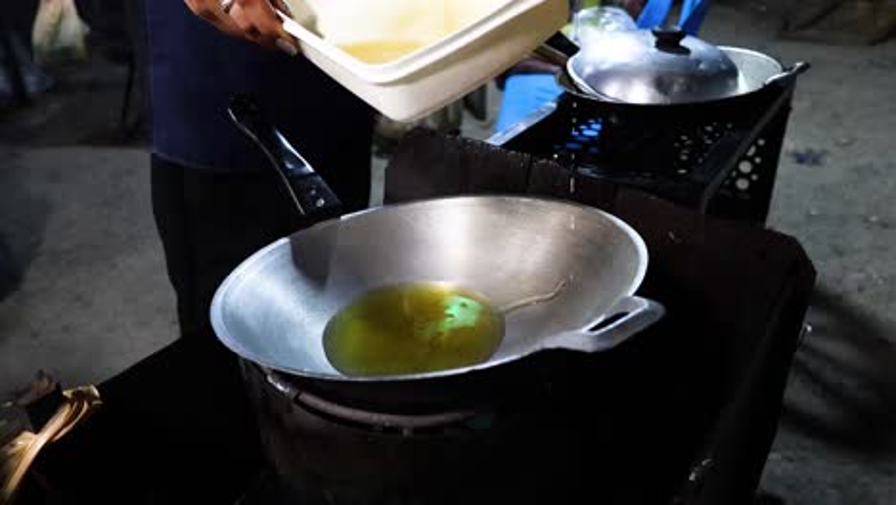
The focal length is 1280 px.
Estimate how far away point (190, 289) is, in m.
1.67
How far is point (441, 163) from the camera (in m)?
1.51
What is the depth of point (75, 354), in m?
2.40
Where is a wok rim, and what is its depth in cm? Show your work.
Pixel: (406, 375)
Endpoints: (215, 329), (644, 241)
Span in the image = sqrt((644 - 215)**2 + (329 - 241)**2) = 438 px
Actual span ~ 39.3 cm
Distance = focal length * actual span / span in the image = 1280 * 39.3 / 438 = 114.8 cm
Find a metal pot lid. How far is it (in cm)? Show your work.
Pixel: (653, 67)
Endpoints: (569, 62), (738, 73)
Span in the image = sqrt((738 - 569)**2 + (73 - 62)**2) = 169 px
Actual span ~ 21.7 cm
Distance = focal length * actual span / span in the image = 1280 * 21.7 / 169 = 164.4 cm
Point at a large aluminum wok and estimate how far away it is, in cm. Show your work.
Pixel: (429, 251)
Endpoints: (219, 289), (644, 274)
Span in the image = sqrt((644 - 219)**2 + (289 - 274)**2) = 425 px
Actual span ~ 43.0 cm
Distance = focal length * actual span / span in the image = 1280 * 43.0 / 425 = 129.5 cm
